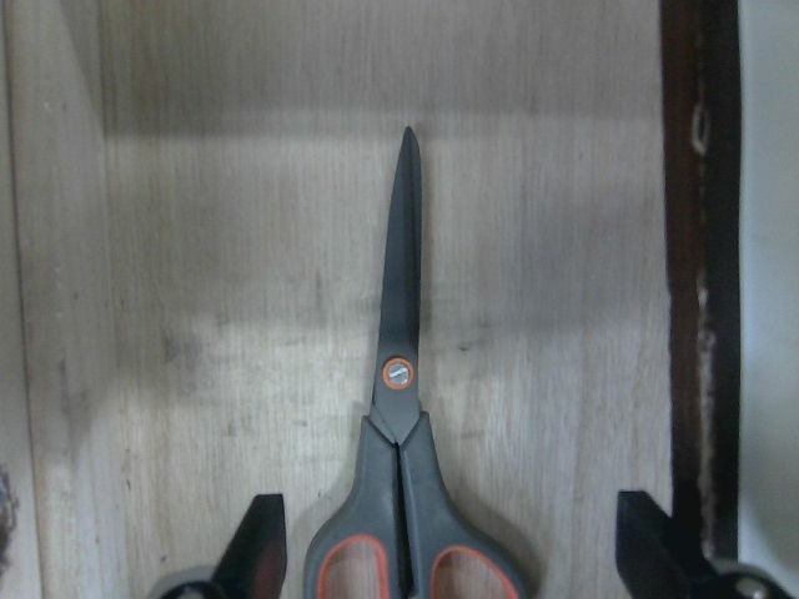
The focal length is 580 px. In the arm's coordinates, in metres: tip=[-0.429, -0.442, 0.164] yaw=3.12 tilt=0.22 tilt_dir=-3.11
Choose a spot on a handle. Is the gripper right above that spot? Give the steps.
Handle: at (440, 533)
Where the gripper would land: (418, 464)
Error right in the image ~ 0.007 m
Error up in the image ~ -0.024 m
Image right, in the arm's axes = (cos(yaw), sin(yaw)) = (cos(3.12), sin(3.12)) = (-1.000, 0.022)
Image up, in the arm's axes = (-sin(yaw), cos(yaw)) = (-0.022, -1.000)
Move = error right * image right + error up * image up = 0.007 * (-1.000, 0.022) + (-0.024) * (-0.022, -1.000) = (-0.006, 0.024) m
Goal = tip + move = (-0.429, -0.442) + (-0.006, 0.024) = (-0.435, -0.418) m
Distance to move = sqrt((-0.006)**2 + 0.024**2) = 0.025 m
Lined up (within 0.02 m)? 0.025 >= 0.02, so no
